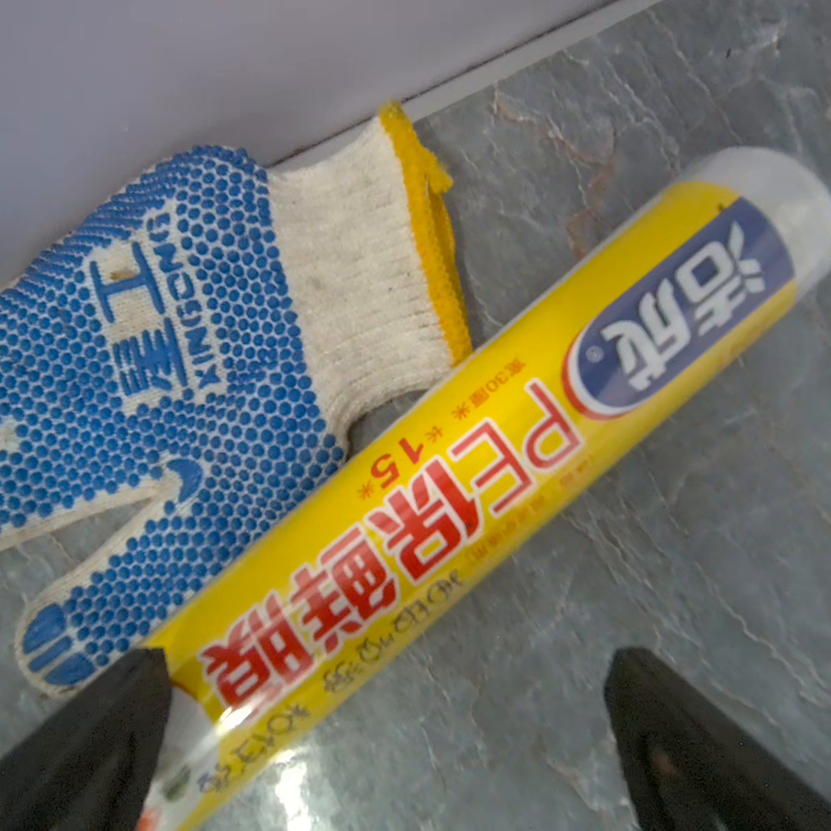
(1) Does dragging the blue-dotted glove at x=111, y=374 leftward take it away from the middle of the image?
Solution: yes
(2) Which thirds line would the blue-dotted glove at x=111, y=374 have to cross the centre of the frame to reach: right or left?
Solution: right
